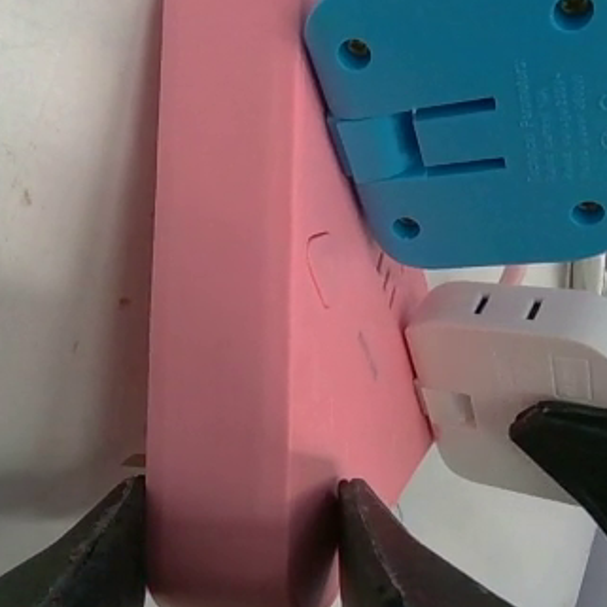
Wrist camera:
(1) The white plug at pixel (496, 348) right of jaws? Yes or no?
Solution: yes
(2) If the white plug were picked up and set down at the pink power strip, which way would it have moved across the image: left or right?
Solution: left
